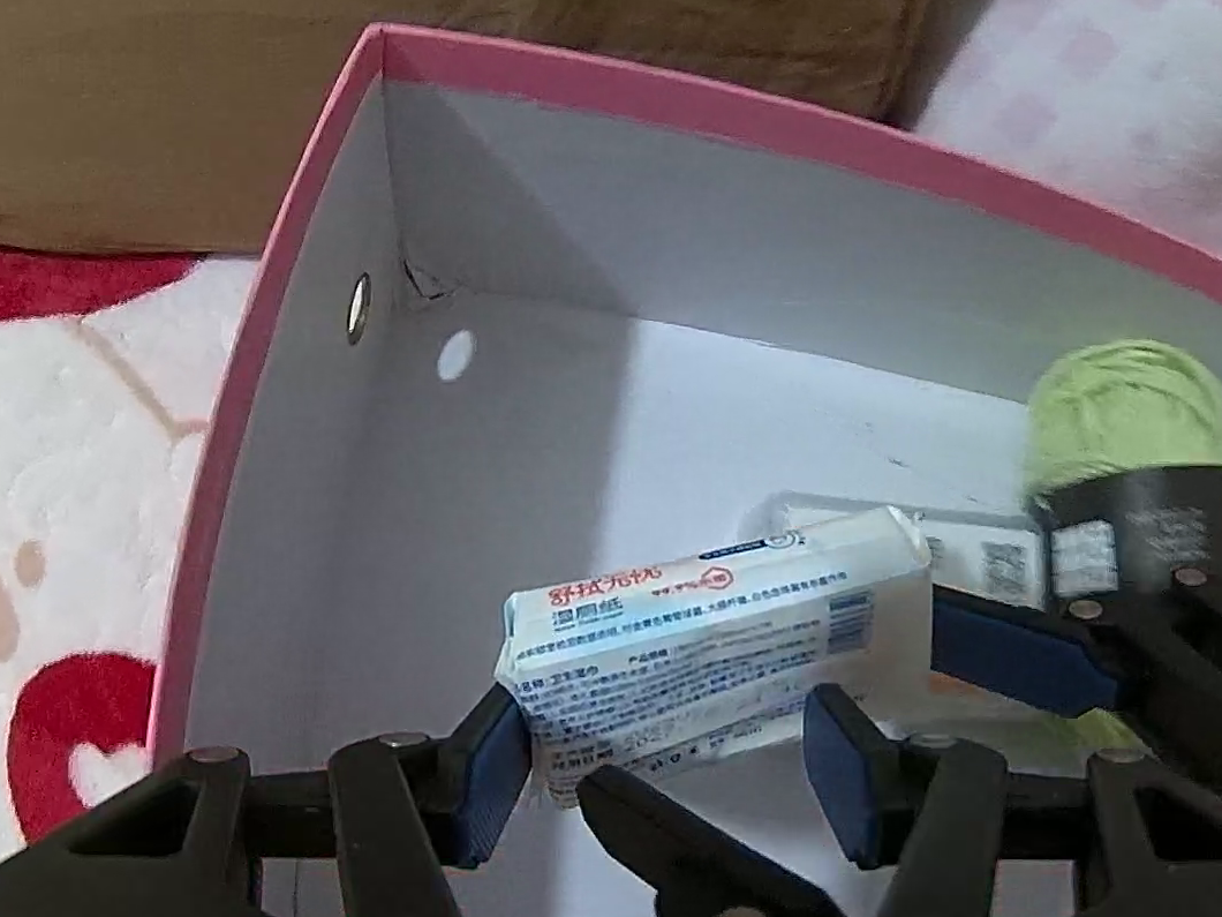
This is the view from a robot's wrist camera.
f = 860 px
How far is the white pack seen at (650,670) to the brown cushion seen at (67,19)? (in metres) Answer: 0.222 metres
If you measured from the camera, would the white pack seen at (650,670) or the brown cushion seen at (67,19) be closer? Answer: the white pack
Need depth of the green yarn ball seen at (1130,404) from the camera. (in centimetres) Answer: 21.6 centimetres
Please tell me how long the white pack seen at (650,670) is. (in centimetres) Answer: 7.3 centimetres
